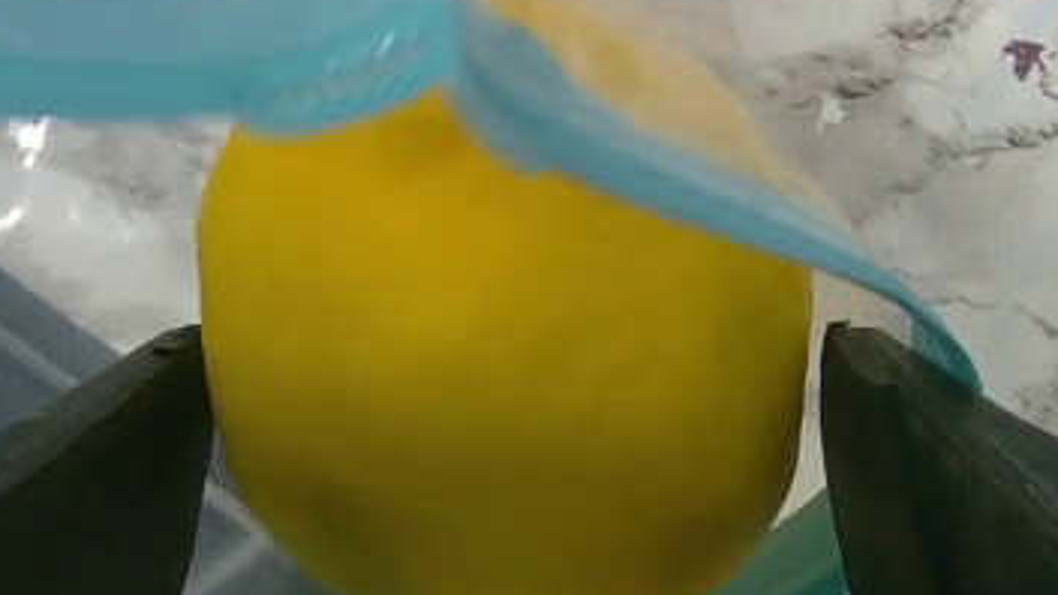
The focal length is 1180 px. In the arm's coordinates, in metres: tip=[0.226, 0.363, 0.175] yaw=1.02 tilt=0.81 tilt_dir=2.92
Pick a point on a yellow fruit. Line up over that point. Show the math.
Yellow fruit: at (512, 392)
Where the gripper would land: (525, 358)
Error right in the image: about 0.008 m
Error up in the image: about 0.002 m
Image right, in the arm's axes = (cos(yaw), sin(yaw)) = (cos(1.02), sin(1.02)) = (0.523, 0.852)
Image up, in the arm's axes = (-sin(yaw), cos(yaw)) = (-0.852, 0.523)
Move = error right * image right + error up * image up = 0.008 * (0.523, 0.852) + 0.002 * (-0.852, 0.523) = (0.002, 0.008) m
Target = tip + move = (0.226, 0.363) + (0.002, 0.008) = (0.228, 0.371) m
Distance to move = sqrt(0.002^2 + 0.008^2) = 0.008 m
Lined up before the move (within 0.02 m)? 0.008 < 0.02, so yes
